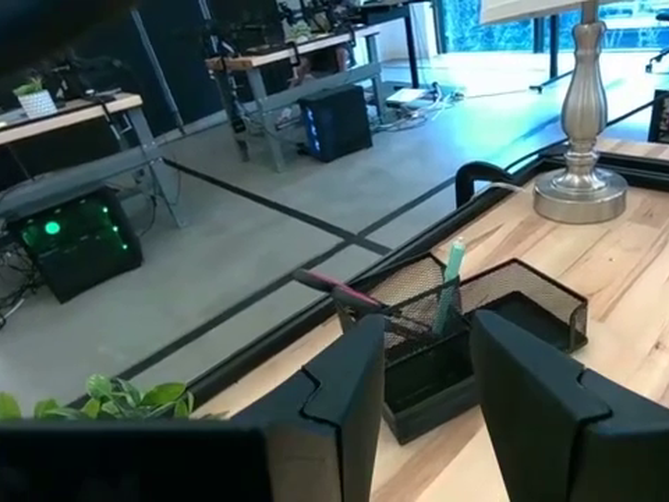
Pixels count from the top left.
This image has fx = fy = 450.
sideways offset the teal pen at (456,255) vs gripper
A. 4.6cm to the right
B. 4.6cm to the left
A.
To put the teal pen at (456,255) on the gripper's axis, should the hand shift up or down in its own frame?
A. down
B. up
A.
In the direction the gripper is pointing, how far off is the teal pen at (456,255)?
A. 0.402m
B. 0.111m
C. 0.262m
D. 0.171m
C.
